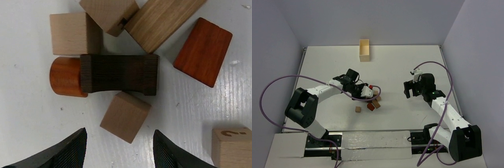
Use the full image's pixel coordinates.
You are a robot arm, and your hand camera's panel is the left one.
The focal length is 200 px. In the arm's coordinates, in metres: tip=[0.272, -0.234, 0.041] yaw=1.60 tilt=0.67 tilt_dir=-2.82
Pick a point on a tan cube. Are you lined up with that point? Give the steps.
Tan cube: pixel (125, 116)
Spot straight below the gripper: (121, 130)
Error right in the image ≈ 0.003 m
Error up in the image ≈ 0.012 m
Image right, in the arm's axes = (cos(yaw), sin(yaw)) = (cos(1.60), sin(1.60)) = (-0.029, 1.000)
Image up, in the arm's axes = (-sin(yaw), cos(yaw)) = (-1.000, -0.029)
Move = error right * image right + error up * image up = 0.003 * (-0.029, 1.000) + 0.012 * (-1.000, -0.029) = (-0.012, 0.003) m
New position = tip + move = (0.272, -0.234) + (-0.012, 0.003) = (0.260, -0.231) m
Length of the move = sqrt((-0.012)^2 + 0.003^2) = 0.012 m
Lined up (within 0.02 m)? 0.012 < 0.02, so yes
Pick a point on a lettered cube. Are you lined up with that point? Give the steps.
Lettered cube: pixel (236, 148)
Spot straight below the gripper: (121, 130)
Error right in the image ≈ 0.086 m
Error up in the image ≈ -0.008 m
Image right, in the arm's axes = (cos(yaw), sin(yaw)) = (cos(1.60), sin(1.60)) = (-0.029, 1.000)
Image up, in the arm's axes = (-sin(yaw), cos(yaw)) = (-1.000, -0.029)
Move = error right * image right + error up * image up = 0.086 * (-0.029, 1.000) + (-0.008) * (-1.000, -0.029) = (0.006, 0.086) m
New position = tip + move = (0.272, -0.234) + (0.006, 0.086) = (0.278, -0.148) m
Length of the move = sqrt(0.006^2 + 0.086^2) = 0.086 m
Lined up (within 0.02 m)? 0.086 >= 0.02, so no
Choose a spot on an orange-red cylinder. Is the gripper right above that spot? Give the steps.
Orange-red cylinder: pixel (65, 77)
Spot straight below the gripper: (121, 130)
Error right in the image ≈ -0.052 m
Error up in the image ≈ 0.041 m
Image right, in the arm's axes = (cos(yaw), sin(yaw)) = (cos(1.60), sin(1.60)) = (-0.029, 1.000)
Image up, in the arm's axes = (-sin(yaw), cos(yaw)) = (-1.000, -0.029)
Move = error right * image right + error up * image up = -0.052 * (-0.029, 1.000) + 0.041 * (-1.000, -0.029) = (-0.039, -0.053) m
New position = tip + move = (0.272, -0.234) + (-0.039, -0.053) = (0.233, -0.287) m
Length of the move = sqrt((-0.039)^2 + (-0.053)^2) = 0.066 m
Lined up (within 0.02 m)? 0.066 >= 0.02, so no
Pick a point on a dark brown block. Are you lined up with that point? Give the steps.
Dark brown block: pixel (119, 74)
Spot straight below the gripper: (121, 130)
Error right in the image ≈ -0.007 m
Error up in the image ≈ 0.043 m
Image right, in the arm's axes = (cos(yaw), sin(yaw)) = (cos(1.60), sin(1.60)) = (-0.029, 1.000)
Image up, in the arm's axes = (-sin(yaw), cos(yaw)) = (-1.000, -0.029)
Move = error right * image right + error up * image up = -0.007 * (-0.029, 1.000) + 0.043 * (-1.000, -0.029) = (-0.043, -0.008) m
New position = tip + move = (0.272, -0.234) + (-0.043, -0.008) = (0.229, -0.242) m
Length of the move = sqrt((-0.043)^2 + (-0.008)^2) = 0.044 m
Lined up (within 0.02 m)? 0.044 >= 0.02, so no
